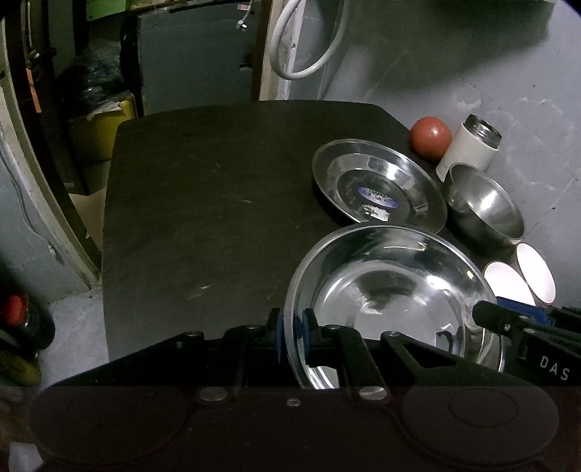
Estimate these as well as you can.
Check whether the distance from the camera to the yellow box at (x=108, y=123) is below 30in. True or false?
false
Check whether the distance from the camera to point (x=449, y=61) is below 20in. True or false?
true
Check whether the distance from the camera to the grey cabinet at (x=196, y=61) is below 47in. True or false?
true
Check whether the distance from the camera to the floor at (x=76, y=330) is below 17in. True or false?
false
